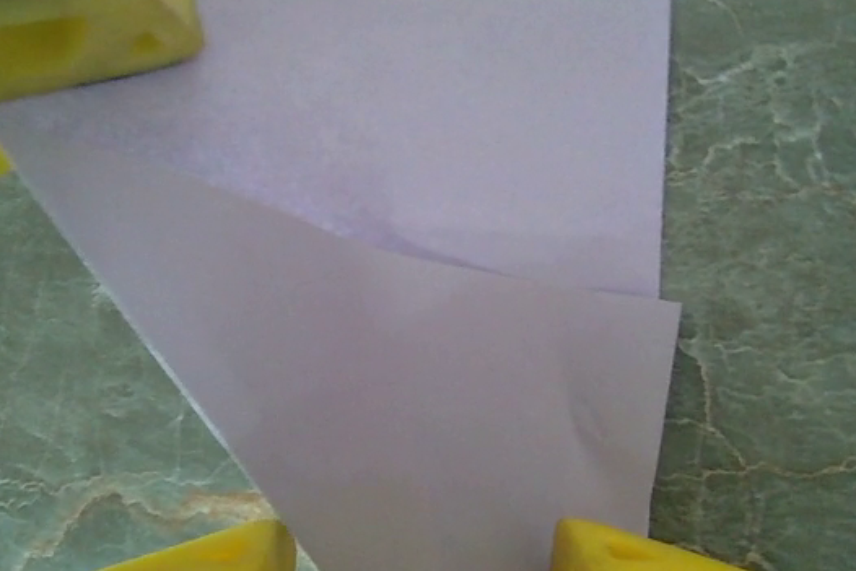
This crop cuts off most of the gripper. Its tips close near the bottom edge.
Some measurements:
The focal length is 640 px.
Along the direction of approach, how far does the paper at [443, 93] lie ahead of the tips (centimeters)?

5.1 centimeters.

Does the robot need to move its hand up or down, as its camera sees things, to point at the paper at [443, 93]?

Up.

